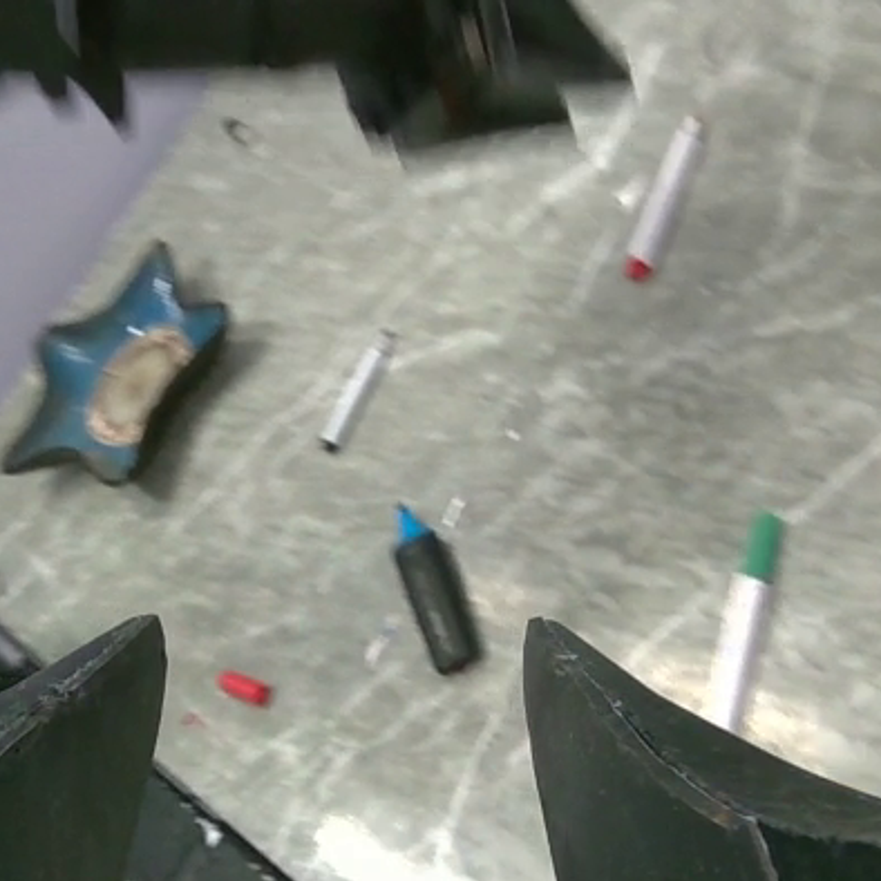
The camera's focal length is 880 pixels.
Would a small rightward step of the gripper, as seen by the wrist camera, shrink its side-to-side gap to the red cap near (242, 687)?
[A] yes
[B] no
=> [B]
To drop the red cap near (242, 687) out of the shot soonest, which way should the camera pan, left or right?
[A] left
[B] right
=> [B]
